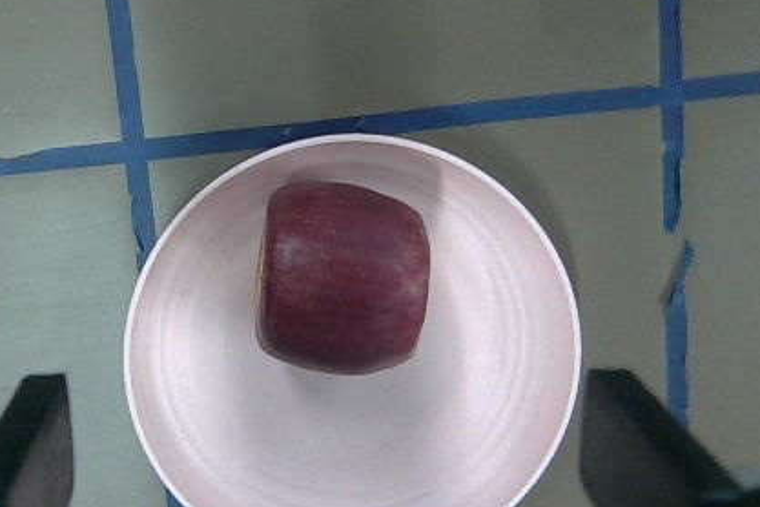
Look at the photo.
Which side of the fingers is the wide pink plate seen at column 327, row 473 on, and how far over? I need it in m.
0.014 meters to the right
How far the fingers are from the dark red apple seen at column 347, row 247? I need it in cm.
15.7 centimeters
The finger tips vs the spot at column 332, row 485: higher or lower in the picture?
higher
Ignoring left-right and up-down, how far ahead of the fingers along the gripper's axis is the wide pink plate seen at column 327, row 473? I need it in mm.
215 millimeters
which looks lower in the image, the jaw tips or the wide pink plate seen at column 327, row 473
the wide pink plate seen at column 327, row 473
